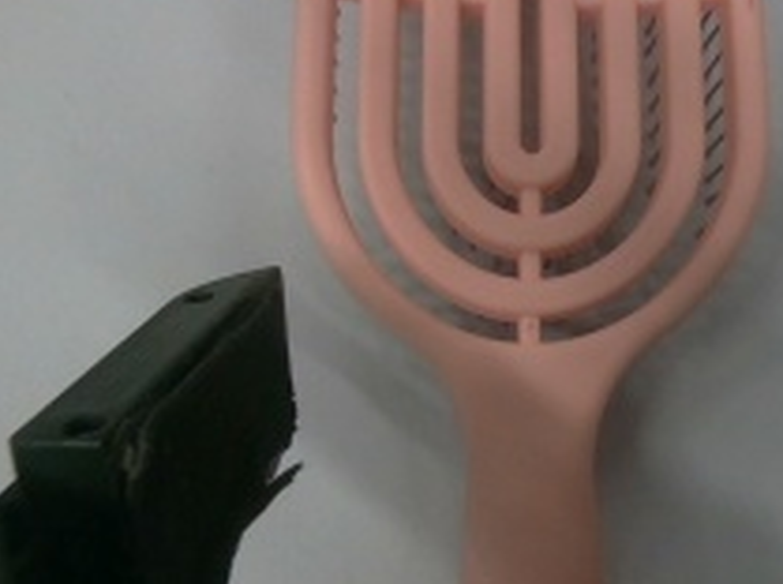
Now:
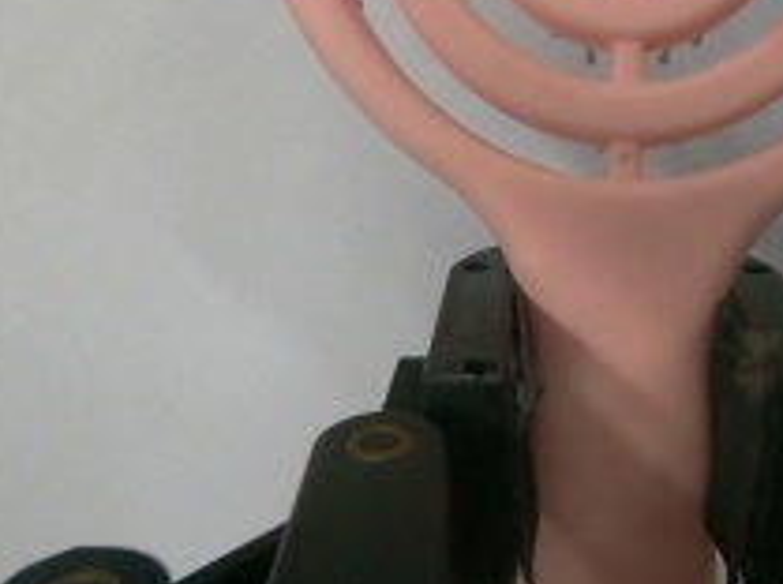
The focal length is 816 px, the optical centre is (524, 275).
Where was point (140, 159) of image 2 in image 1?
out of view
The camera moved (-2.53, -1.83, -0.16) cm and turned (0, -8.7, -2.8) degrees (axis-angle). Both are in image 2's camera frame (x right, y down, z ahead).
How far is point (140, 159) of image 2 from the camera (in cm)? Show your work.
Same point in image 1: out of view, so can't triangulate
Depth ~ 17.3 cm
